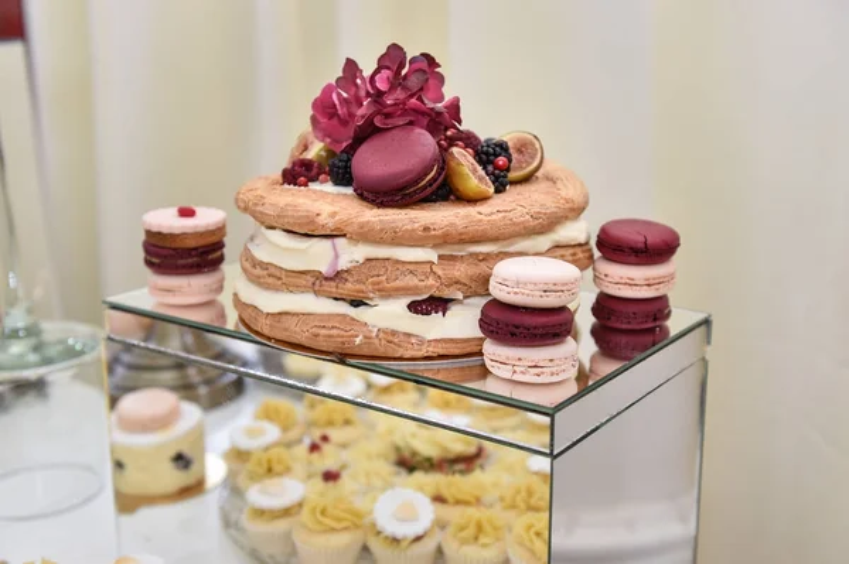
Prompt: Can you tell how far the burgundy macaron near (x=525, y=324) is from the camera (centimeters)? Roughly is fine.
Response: 75cm.

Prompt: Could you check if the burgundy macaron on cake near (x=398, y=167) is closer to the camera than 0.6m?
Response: no

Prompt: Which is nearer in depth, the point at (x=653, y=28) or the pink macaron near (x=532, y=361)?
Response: The nearer one is the pink macaron near (x=532, y=361).

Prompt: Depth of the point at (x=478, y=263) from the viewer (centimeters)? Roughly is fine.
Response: I'd estimate 79cm.

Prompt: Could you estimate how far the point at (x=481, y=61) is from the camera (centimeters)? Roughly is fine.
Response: That's 99cm.

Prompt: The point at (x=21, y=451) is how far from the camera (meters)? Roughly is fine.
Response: Depth: 1.12m.

